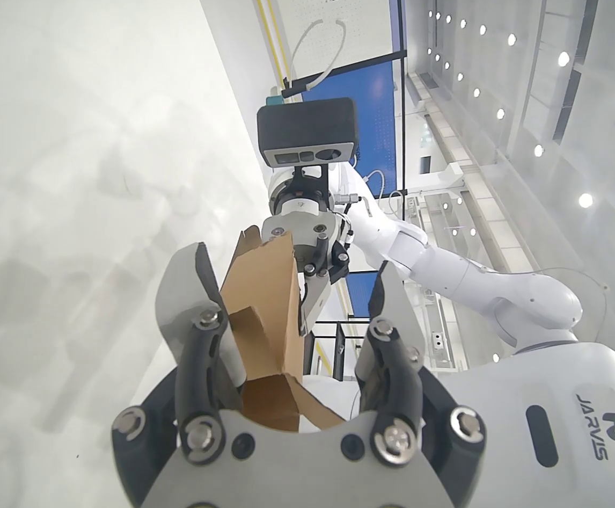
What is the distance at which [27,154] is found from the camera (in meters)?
0.183

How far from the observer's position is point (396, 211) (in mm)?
3664

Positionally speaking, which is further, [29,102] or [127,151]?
[127,151]

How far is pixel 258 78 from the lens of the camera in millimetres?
2115

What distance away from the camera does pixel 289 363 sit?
0.447 ft

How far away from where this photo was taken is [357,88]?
265.8 cm

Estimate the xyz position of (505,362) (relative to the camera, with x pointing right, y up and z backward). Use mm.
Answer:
(306, -166, -381)

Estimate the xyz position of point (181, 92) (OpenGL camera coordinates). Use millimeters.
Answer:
(-182, 233, -364)

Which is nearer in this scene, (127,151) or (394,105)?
(127,151)

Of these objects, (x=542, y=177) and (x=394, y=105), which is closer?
(x=394, y=105)

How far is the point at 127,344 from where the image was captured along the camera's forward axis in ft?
0.846

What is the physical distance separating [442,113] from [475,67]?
3.838 ft

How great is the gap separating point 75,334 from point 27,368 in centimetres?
4.3

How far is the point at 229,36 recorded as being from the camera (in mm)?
1703

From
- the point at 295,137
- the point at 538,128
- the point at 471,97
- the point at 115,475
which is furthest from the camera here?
the point at 471,97

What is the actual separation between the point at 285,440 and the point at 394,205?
3.794m

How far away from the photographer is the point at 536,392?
312 millimetres

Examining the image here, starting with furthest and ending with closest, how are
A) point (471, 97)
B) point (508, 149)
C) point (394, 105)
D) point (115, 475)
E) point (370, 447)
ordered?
1. point (471, 97)
2. point (508, 149)
3. point (394, 105)
4. point (115, 475)
5. point (370, 447)

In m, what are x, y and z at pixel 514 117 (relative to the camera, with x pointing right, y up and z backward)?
(3.573, 2.353, -4.375)

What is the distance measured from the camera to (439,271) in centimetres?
48.9

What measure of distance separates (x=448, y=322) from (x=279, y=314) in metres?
6.003

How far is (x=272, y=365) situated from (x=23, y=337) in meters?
0.204

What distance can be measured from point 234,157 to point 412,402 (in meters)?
0.528
